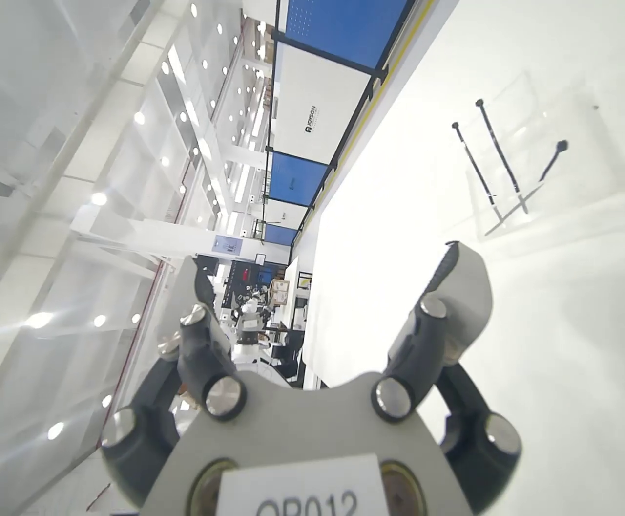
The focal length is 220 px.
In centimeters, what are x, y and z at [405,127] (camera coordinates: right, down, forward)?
(14.5, -21.2, 39.9)

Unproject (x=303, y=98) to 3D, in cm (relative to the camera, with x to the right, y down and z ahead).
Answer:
(-23.2, -147.7, 222.7)

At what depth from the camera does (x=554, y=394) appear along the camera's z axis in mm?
138

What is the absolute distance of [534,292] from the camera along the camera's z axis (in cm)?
16.0

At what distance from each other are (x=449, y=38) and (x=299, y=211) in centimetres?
377.7

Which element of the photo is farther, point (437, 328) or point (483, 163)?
point (483, 163)

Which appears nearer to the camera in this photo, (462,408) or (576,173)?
(462,408)

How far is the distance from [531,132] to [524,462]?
0.814 feet

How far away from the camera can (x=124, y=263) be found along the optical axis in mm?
3645

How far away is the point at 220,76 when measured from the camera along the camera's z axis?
4.395 meters

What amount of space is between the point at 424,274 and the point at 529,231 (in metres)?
0.129

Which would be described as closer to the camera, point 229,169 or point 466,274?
point 466,274

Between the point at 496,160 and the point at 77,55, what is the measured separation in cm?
386.1

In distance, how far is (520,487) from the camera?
143 millimetres

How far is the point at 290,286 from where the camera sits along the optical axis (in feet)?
6.430

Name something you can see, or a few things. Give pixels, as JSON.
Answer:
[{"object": "zip ties", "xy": [499, 151]}, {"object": "clear tray", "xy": [537, 118]}]

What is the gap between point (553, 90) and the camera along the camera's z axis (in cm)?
17.5

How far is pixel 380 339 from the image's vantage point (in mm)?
359
